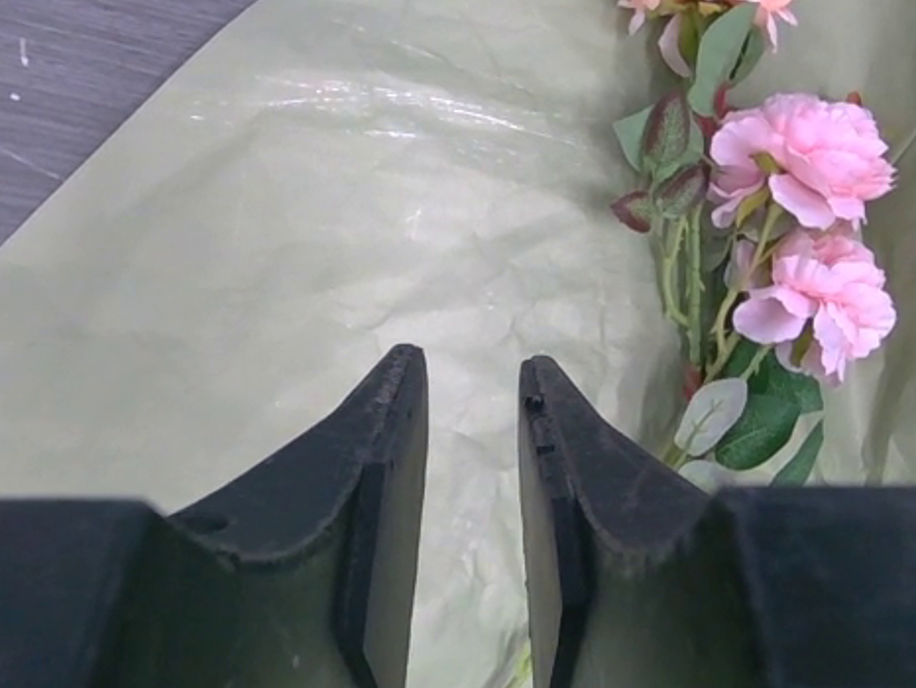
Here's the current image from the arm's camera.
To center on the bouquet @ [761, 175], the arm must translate right.
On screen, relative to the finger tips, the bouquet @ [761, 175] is higher.
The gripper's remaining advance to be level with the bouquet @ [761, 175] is 18 cm.
